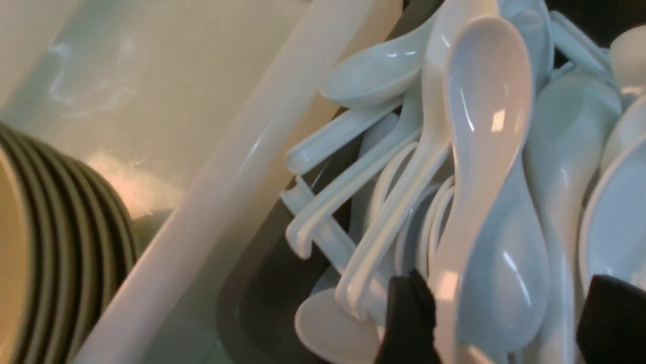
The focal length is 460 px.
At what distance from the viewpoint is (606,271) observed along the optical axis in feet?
0.435

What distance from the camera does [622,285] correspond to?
0.320 feet

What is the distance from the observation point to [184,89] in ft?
0.941

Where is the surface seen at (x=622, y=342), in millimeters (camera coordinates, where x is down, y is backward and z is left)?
(31, -94, -59)

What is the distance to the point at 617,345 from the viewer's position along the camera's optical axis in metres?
0.095

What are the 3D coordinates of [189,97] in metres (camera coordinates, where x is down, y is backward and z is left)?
(-0.058, -0.285, 0.088)

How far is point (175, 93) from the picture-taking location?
288 millimetres

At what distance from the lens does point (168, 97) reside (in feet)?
0.946

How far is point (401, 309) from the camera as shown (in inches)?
3.68

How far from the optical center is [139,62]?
302 mm

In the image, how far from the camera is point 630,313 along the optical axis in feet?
0.296
